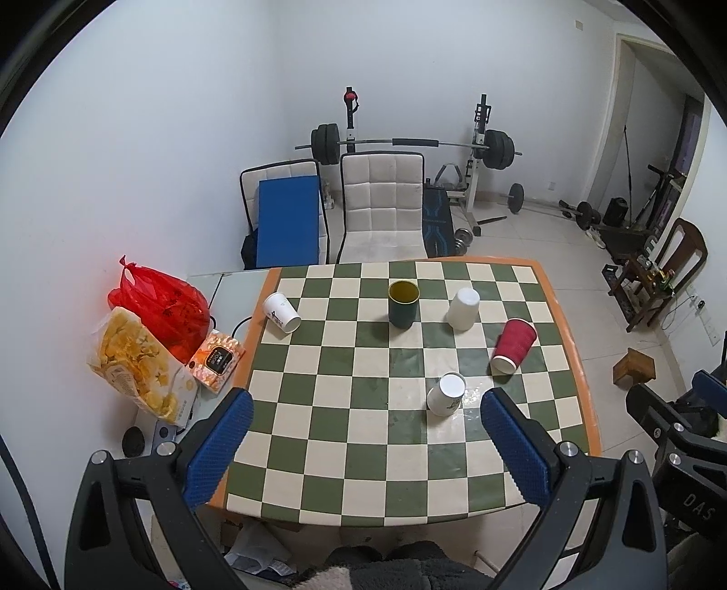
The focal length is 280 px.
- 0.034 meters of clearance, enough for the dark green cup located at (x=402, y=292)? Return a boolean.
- false
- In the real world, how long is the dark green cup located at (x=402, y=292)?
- 0.119 meters
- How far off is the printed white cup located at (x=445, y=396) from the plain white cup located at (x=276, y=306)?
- 0.451 meters
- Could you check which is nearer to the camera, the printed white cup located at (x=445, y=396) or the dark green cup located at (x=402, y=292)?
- the printed white cup
